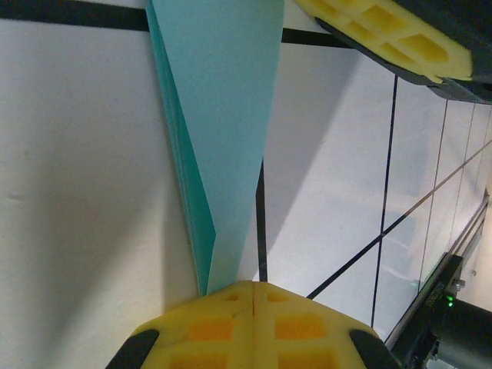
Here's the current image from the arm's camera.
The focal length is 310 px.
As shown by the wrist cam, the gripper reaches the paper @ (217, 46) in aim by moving up.
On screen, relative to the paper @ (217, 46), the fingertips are lower.
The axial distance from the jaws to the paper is 0.011 m.
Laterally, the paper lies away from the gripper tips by 0.008 m to the left.
